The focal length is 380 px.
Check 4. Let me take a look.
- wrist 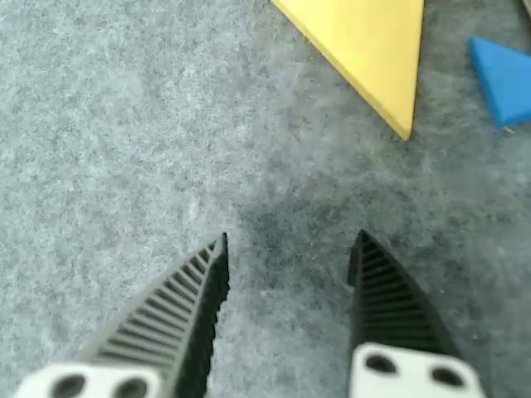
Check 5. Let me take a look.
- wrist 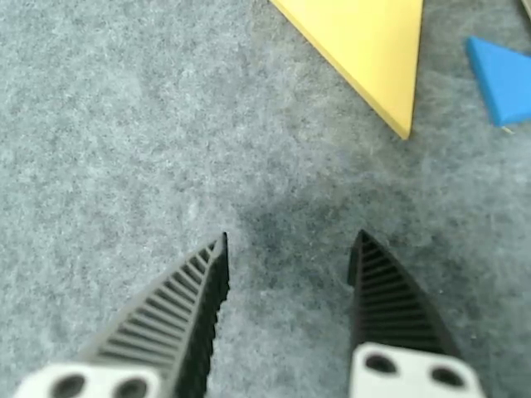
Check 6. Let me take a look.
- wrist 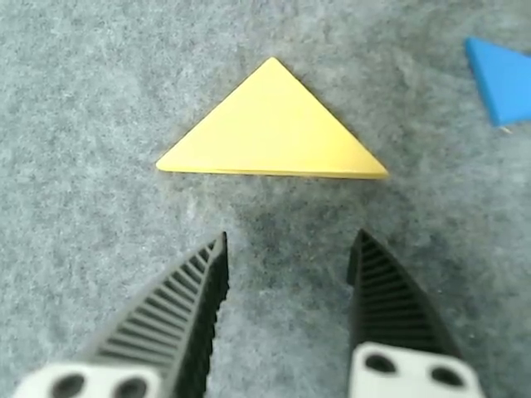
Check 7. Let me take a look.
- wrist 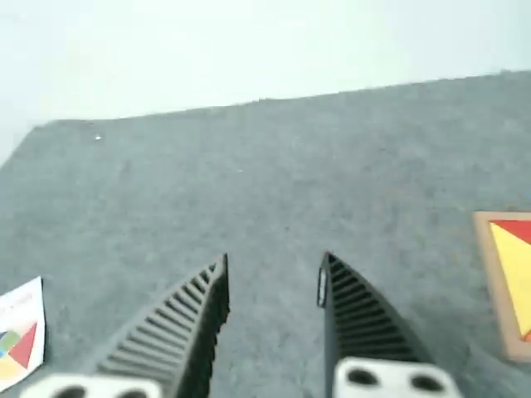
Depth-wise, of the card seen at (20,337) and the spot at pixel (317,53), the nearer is the card seen at (20,337).
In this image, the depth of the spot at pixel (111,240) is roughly 38 cm.
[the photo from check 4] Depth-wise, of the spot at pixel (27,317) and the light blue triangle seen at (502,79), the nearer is the light blue triangle seen at (502,79).
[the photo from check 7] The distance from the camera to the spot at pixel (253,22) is 49 cm.
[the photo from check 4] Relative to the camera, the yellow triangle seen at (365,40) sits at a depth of 13 cm.
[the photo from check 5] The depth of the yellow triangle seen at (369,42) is 13 cm.
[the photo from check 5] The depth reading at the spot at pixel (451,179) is 12 cm.
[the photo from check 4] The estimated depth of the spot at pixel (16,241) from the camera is 17 cm.
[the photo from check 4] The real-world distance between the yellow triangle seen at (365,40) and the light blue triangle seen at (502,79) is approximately 4 cm.
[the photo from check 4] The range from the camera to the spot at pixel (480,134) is 12 cm.
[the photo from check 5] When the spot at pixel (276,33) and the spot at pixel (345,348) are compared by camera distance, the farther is the spot at pixel (276,33).
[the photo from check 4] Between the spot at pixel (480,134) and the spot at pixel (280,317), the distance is 9 cm.
